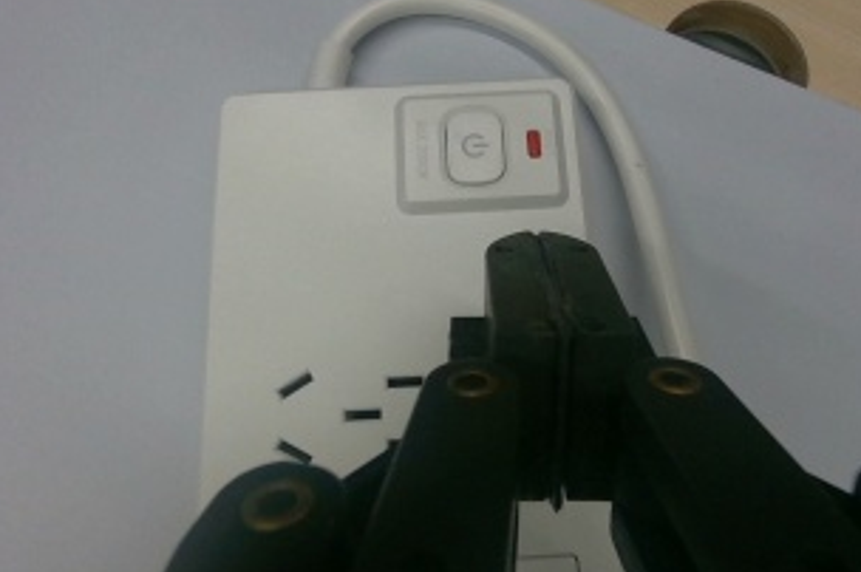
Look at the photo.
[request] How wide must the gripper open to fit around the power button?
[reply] 0.014 metres.
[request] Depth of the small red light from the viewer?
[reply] 0.143 metres.
